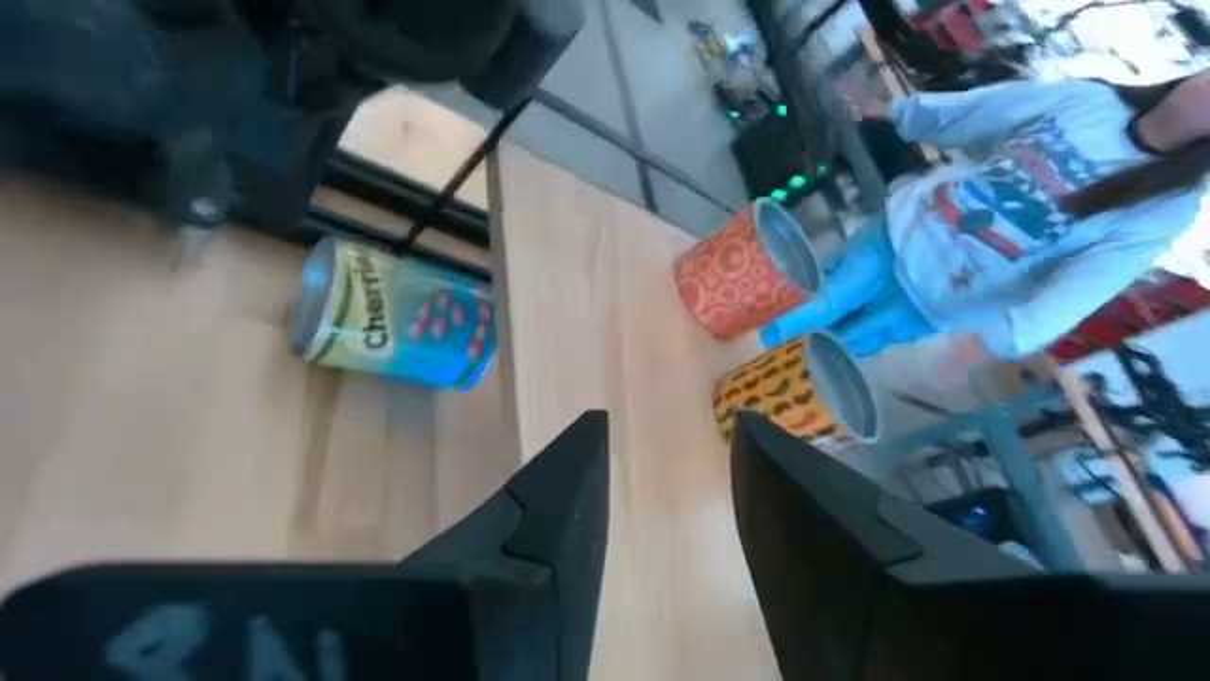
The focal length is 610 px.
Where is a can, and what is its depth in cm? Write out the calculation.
Location: (392, 318)
Edges: (384, 372), (409, 258)
Size in pixels = √((409 - 384)² + (372 - 258)²) = 117 px
True size ≈ 6.5 cm
Distance from the camera = focal length × true size / size in pixels = 610 × 6.5 / 117 = 33.9 cm
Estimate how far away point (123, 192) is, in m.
0.300
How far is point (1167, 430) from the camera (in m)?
2.674
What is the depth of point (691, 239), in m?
0.395
